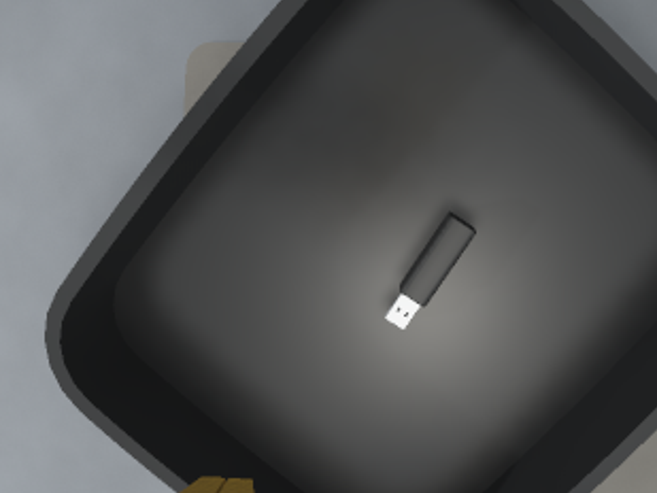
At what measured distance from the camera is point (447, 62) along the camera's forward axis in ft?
0.809

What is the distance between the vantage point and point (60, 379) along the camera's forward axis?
240 mm

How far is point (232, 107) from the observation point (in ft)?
0.760

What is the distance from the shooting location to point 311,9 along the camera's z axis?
217 millimetres

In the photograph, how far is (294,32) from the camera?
223 millimetres

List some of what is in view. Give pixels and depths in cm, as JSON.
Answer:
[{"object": "plug", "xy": [430, 268], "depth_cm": 25.0}, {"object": "bin", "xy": [332, 226], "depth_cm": 26.5}]
